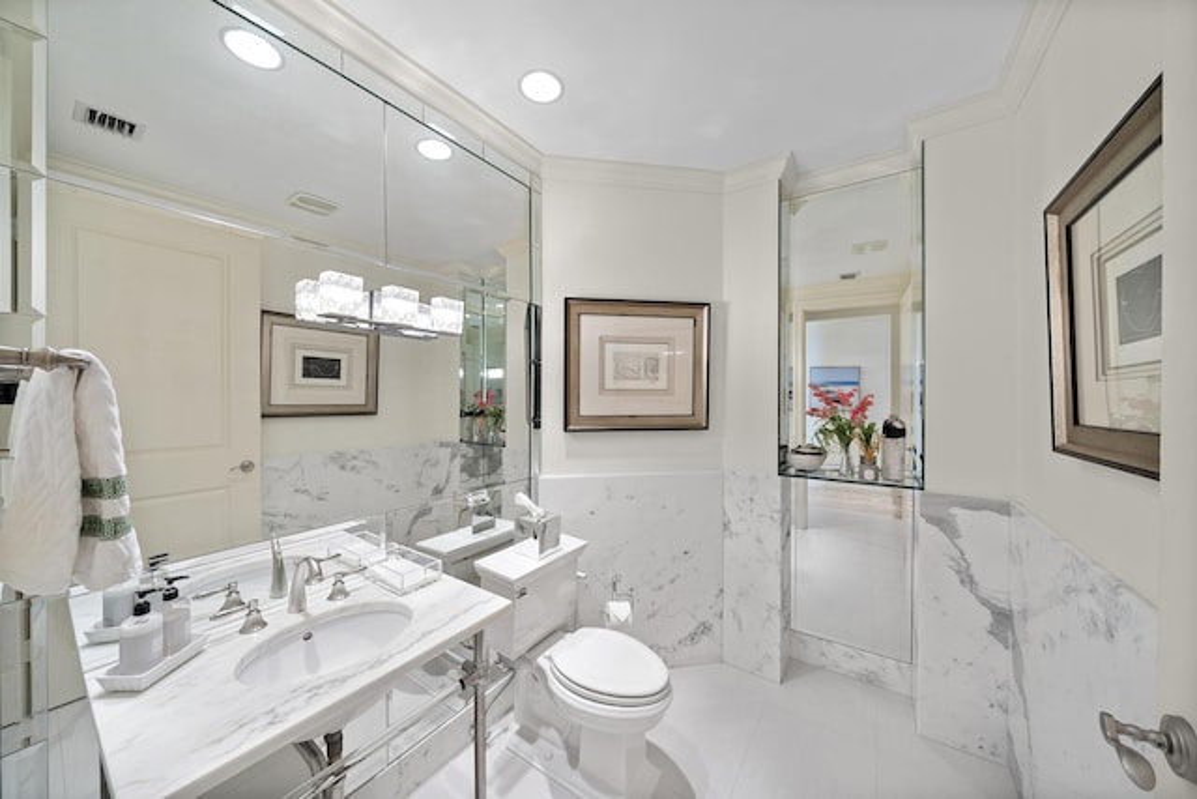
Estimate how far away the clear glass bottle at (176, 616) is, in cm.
87.1
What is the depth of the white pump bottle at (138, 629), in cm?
79.4
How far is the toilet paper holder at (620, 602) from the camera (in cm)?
170.6
